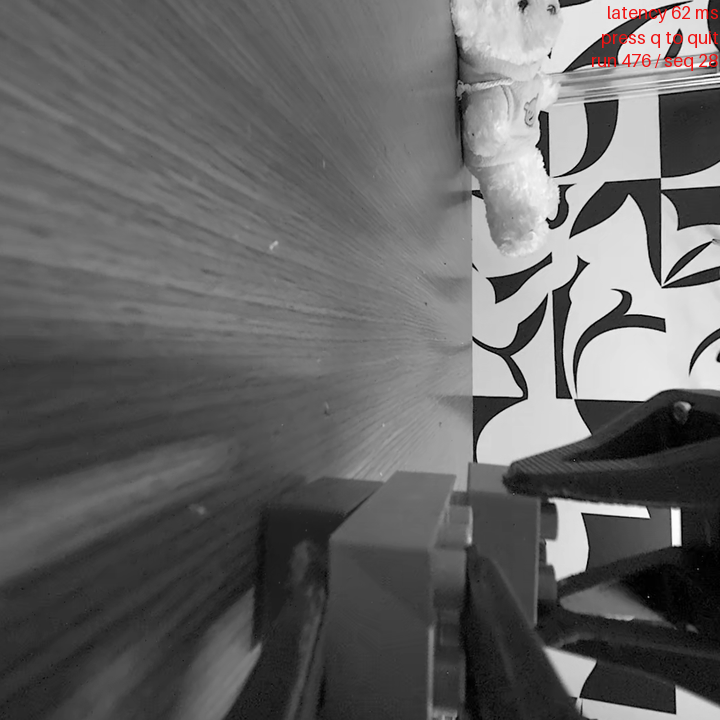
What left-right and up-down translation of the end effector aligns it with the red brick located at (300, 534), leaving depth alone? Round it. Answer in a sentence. The sideways and vertical offset from the gripper's axis to the red brick located at (300, 534) is 2 centimeters left and 0 centimeters up.
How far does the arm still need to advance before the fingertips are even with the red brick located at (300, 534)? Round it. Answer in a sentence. The forward distance from the fingertips along the gripper's pointing direction to the red brick located at (300, 534) is 1 centimeter.
